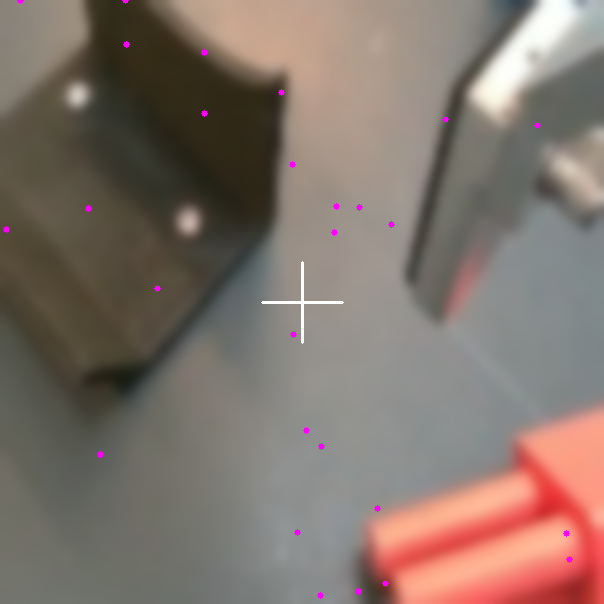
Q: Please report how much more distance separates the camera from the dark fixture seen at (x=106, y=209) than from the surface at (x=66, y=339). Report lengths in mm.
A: Roughly 57 millimetres.
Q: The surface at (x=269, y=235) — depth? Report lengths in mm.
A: Roughly 341 millimetres.
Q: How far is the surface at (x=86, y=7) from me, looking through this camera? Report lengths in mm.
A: Roughly 350 millimetres.
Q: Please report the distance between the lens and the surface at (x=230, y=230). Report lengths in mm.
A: Roughly 332 millimetres.
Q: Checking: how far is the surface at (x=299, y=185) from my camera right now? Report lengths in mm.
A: Roughly 353 millimetres.
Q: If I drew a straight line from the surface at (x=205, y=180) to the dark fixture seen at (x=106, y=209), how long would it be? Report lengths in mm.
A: Roughly 45 millimetres.
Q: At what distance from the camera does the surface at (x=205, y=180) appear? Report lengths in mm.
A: Roughly 341 millimetres.
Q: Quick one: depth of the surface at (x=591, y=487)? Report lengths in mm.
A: Roughly 259 millimetres.
